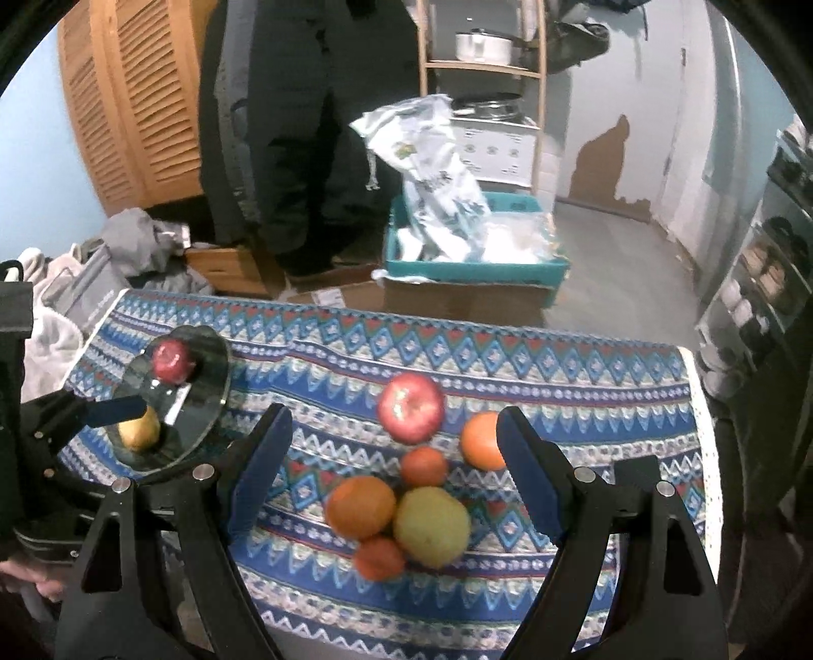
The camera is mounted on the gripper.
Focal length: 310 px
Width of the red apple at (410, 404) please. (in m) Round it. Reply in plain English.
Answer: 0.07 metres, roughly.
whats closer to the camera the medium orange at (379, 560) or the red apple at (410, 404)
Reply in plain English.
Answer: Looks like the medium orange.
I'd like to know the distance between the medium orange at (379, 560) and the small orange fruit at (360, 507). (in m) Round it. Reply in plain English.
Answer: ~0.05 metres
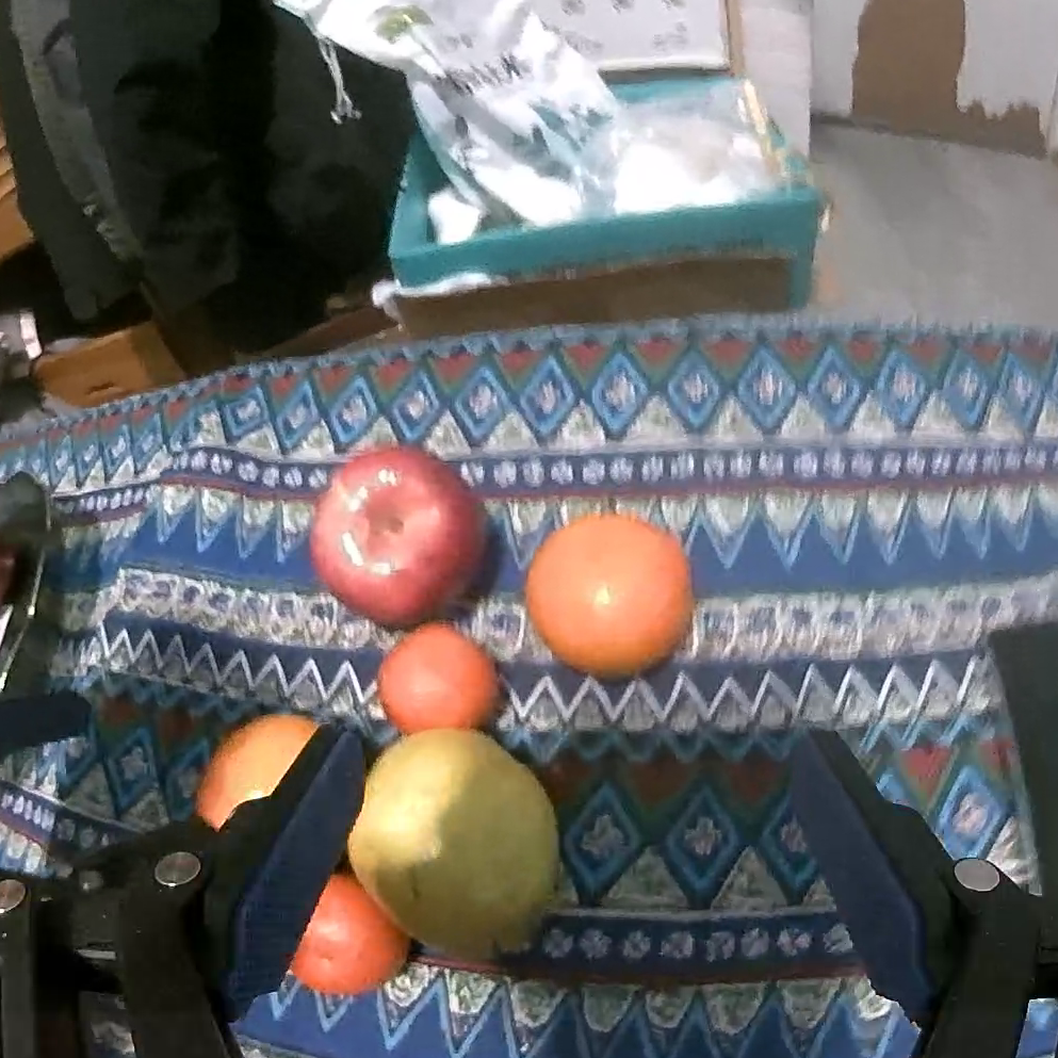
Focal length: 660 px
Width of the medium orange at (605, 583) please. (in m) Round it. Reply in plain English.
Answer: 0.06 metres, roughly.
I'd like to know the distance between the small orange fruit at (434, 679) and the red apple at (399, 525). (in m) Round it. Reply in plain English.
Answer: ~0.06 metres
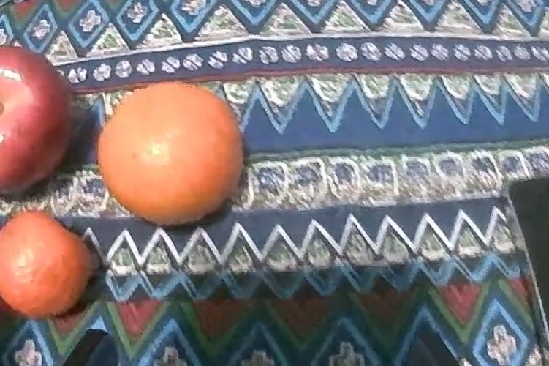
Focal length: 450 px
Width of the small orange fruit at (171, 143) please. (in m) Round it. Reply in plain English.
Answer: 0.06 metres, roughly.
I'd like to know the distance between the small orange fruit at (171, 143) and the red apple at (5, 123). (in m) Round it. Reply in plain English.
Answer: ~0.08 metres
